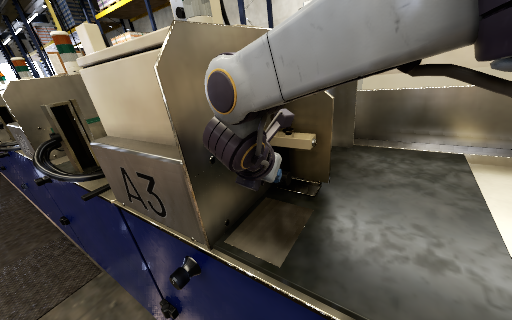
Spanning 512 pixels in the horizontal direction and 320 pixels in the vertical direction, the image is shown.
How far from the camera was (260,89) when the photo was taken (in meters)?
0.166

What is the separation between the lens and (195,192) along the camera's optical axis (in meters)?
0.358

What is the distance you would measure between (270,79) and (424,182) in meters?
0.530

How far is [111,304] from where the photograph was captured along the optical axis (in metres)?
1.253

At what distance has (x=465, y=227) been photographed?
367 mm

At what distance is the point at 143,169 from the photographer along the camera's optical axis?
0.425 metres

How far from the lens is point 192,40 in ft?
1.028

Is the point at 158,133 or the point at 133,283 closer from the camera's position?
the point at 158,133

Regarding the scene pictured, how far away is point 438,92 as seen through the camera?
0.644 meters

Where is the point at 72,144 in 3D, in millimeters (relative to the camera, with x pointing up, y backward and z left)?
(62, -837, 729)

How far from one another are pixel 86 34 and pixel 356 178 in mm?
1929

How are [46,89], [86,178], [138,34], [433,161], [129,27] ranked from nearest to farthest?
[433,161]
[86,178]
[46,89]
[138,34]
[129,27]

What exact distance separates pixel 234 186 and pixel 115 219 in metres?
0.537

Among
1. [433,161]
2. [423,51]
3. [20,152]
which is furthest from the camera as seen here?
[20,152]

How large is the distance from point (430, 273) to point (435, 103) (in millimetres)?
582

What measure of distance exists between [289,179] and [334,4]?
1.450ft

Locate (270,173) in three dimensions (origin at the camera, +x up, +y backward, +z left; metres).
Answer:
(-0.021, -0.329, -0.023)

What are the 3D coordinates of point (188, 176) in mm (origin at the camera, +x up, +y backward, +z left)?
(-27, -341, 109)

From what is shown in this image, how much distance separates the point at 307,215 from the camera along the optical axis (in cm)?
44.5

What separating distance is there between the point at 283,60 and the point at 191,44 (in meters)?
0.232

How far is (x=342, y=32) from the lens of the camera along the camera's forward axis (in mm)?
107

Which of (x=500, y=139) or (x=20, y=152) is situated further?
(x=20, y=152)

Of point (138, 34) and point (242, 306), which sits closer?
point (242, 306)
